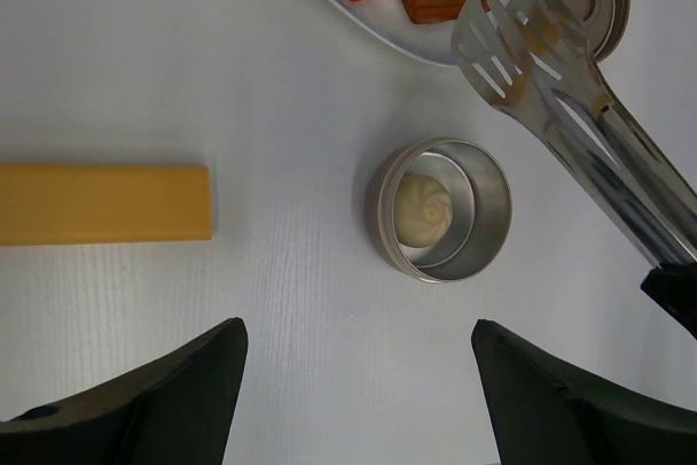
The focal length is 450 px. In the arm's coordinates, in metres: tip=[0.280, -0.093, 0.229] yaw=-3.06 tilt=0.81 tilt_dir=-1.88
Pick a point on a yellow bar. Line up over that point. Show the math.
Yellow bar: pixel (52, 204)
Where the gripper would land: (261, 260)
Offset right in the picture: about -0.131 m
Offset up in the picture: about 0.041 m
Picture right, in the arm's axes = (cos(yaw), sin(yaw)) = (cos(-3.06), sin(-3.06)) = (-0.997, -0.082)
Picture up, in the arm's axes = (-sin(yaw), cos(yaw)) = (0.082, -0.997)
Move = offset right * picture right + offset up * picture up = -0.131 * (-0.997, -0.082) + 0.041 * (0.082, -0.997) = (0.134, -0.030) m
Goal = tip + move = (0.280, -0.093) + (0.134, -0.030) = (0.414, -0.123) m
Distance to move = sqrt(0.134^2 + (-0.030)^2) = 0.137 m
Lined up before the move (within 0.02 m)? 0.137 >= 0.02, so no
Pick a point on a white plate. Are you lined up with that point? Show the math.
White plate: pixel (381, 15)
Where the gripper would land: (261, 260)
Offset right in the picture: about 0.091 m
Offset up in the picture: about 0.189 m
Picture right, in the arm's axes = (cos(yaw), sin(yaw)) = (cos(-3.06), sin(-3.06)) = (-0.997, -0.082)
Picture up, in the arm's axes = (-sin(yaw), cos(yaw)) = (0.082, -0.997)
Move = offset right * picture right + offset up * picture up = 0.091 * (-0.997, -0.082) + 0.189 * (0.082, -0.997) = (-0.075, -0.196) m
Goal = tip + move = (0.280, -0.093) + (-0.075, -0.196) = (0.205, -0.289) m
Distance to move = sqrt((-0.075)^2 + (-0.196)^2) = 0.210 m
Lined up (within 0.02 m)? 0.210 >= 0.02, so no
